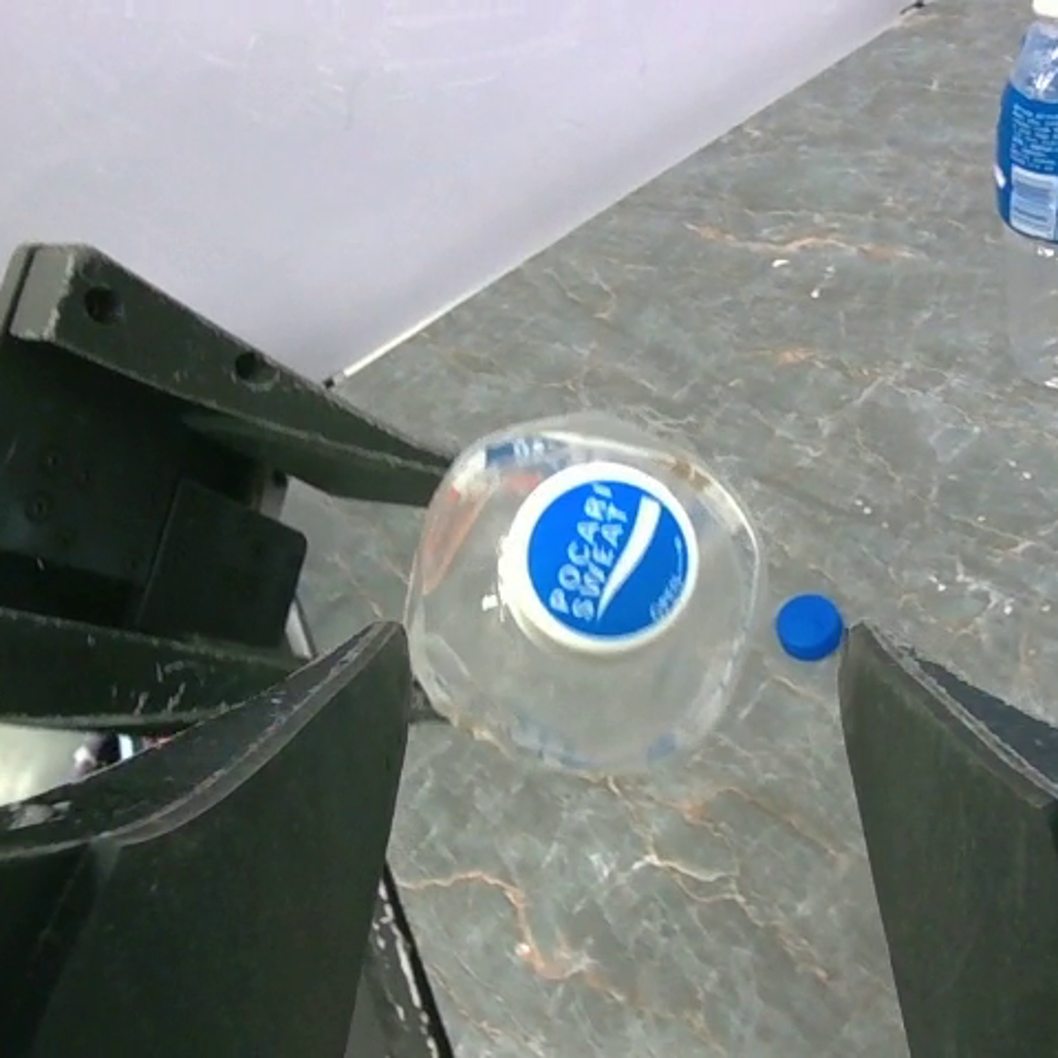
From the camera's view, which of the two is not the leftmost: the blue-and-white cap seen at (x=596, y=571) or the blue cap seen at (x=812, y=627)?
The blue cap.

If the blue cap seen at (x=812, y=627) were spun around to face directly toward the blue-and-white cap seen at (x=596, y=571), which side of the picture would it be facing, right or left?
Left.

